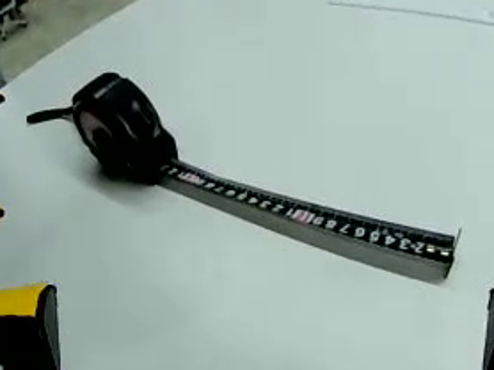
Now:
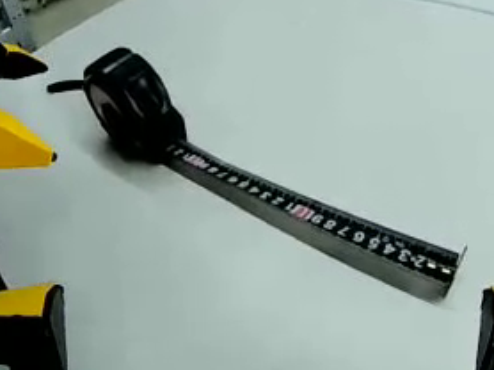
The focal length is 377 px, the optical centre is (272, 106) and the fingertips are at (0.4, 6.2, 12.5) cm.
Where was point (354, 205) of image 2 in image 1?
[348, 204]
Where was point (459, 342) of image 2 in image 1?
[459, 323]
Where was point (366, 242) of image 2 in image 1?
[368, 236]
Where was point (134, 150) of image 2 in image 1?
[126, 172]
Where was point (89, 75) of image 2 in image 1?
[78, 101]
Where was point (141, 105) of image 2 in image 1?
[134, 128]
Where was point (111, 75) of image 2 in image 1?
[102, 100]
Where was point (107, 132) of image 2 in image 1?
[97, 158]
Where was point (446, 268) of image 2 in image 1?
[444, 250]
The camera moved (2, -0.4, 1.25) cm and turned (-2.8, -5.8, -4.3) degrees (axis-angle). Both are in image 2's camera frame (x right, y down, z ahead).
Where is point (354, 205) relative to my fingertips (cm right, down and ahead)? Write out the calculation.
In image 1: (348, 204)
Lens distortion: small
With the camera's turn undone = (348, 204) rotated by (2.8, 5.8, 4.3) degrees = (380, 194)
Disparity in x = 380 - 354 = 26 px
Pixels from centre = 380 - 272 = 108 px
Depth = (focal length * move right - pixels from centre * move ahead) / disparity = (377 * 2 - 108 * 1.25) / 26 = (754 - 135) / 26 = 619 / 26 = 23.8 cm
Right of the camera ≈ 5.4 cm
Down from the camera ≈ 6.5 cm
Offset = (right, down, depth) - fingertips = (5.4, 6.5, 23.8) - (0.4, 6.2, 12.5) = (5.0, 0.3, 11.3) cm
Would closing now pinch that exact spot? no
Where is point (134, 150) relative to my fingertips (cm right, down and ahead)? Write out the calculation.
In image 1: (126, 172)
Lens distortion: too large to triangulate
Depth ≈ 30.3 cm
Right of the camera ≈ -11.7 cm
Down from the camera ≈ 3.7 cm
Offset = (right, down, depth) - fingertips = (-11.7, 3.7, 30.3) - (0.4, 6.2, 12.5) = (-12.1, -2.5, 17.8) cm
Would closing now pinch that exact spot? no
